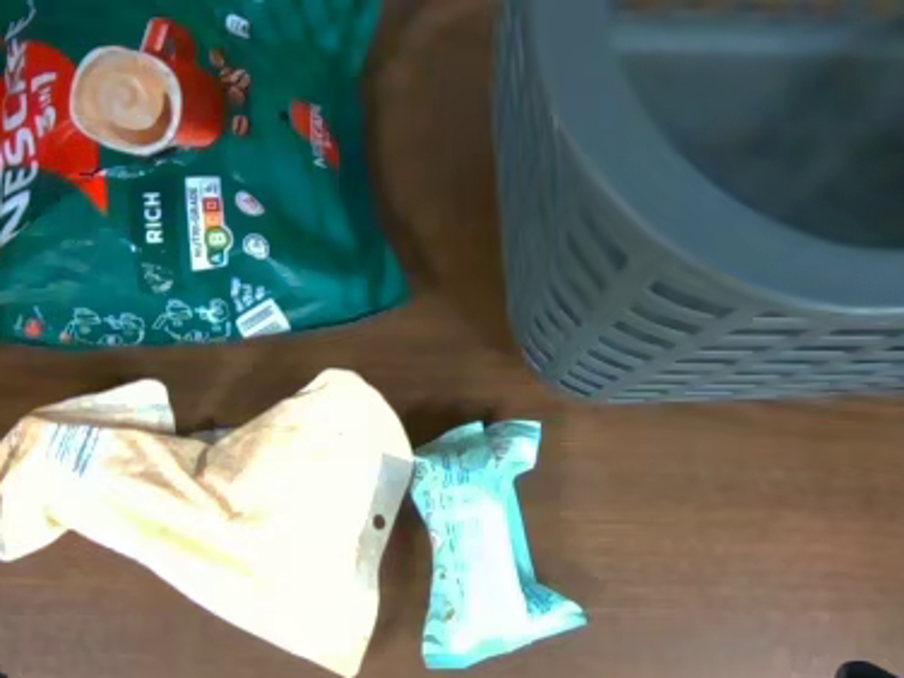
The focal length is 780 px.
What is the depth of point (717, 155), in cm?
45.5
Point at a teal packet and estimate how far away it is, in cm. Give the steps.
Location: (496, 611)
Opposite edges: (455, 430), (508, 652)
Size in pixels = sqrt((508 - 455)^2 + (652 - 430)^2) = 228 px
True size ≈ 11.4 cm
Distance = focal length * true size / size in pixels = 780 * 11.4 / 228 = 39.0 cm
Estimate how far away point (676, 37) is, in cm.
45.8
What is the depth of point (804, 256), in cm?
15.1
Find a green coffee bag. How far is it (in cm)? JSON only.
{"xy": [159, 219], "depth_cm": 36.2}
